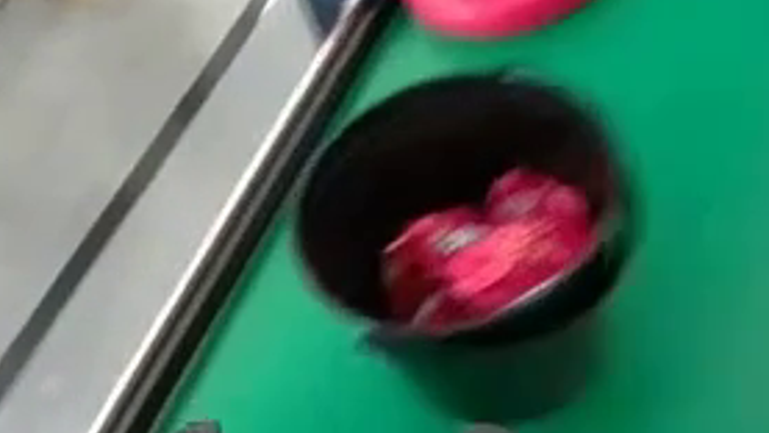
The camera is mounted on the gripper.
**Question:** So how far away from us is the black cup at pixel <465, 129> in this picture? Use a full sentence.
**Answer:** The black cup at pixel <465, 129> lies at roughly 0.446 m from the camera.

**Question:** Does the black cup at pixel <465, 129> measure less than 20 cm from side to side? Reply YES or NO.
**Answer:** YES

